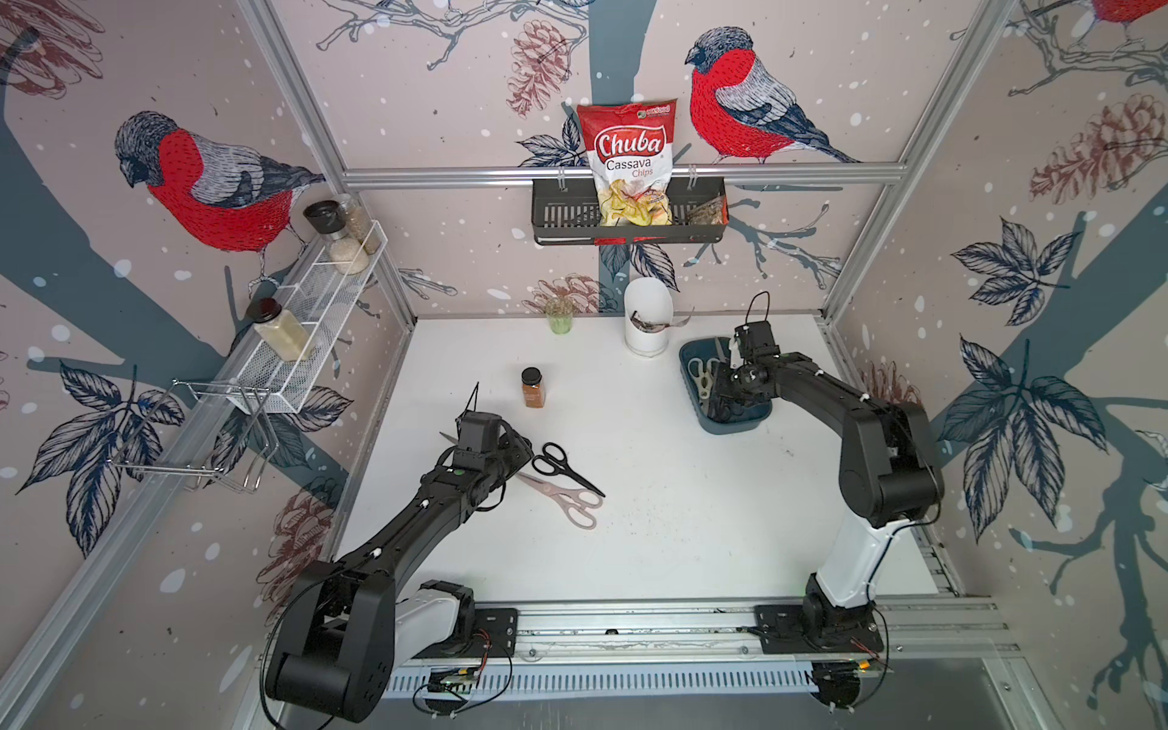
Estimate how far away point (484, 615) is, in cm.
75.9
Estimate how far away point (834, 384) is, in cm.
62.2
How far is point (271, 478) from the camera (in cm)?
77.9
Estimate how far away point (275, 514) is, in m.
0.78
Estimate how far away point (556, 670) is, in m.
0.72
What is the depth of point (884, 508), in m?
0.51
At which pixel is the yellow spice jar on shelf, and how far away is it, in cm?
(283, 332), 67.5 cm
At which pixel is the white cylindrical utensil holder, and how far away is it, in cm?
(651, 298), 107.1 cm
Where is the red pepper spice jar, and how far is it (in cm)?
(531, 375), 97.6 cm
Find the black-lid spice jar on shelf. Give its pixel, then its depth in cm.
(347, 255), 84.0 cm
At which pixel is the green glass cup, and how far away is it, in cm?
(559, 325), 114.7 cm
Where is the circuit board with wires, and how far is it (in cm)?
(489, 679), 71.1 cm
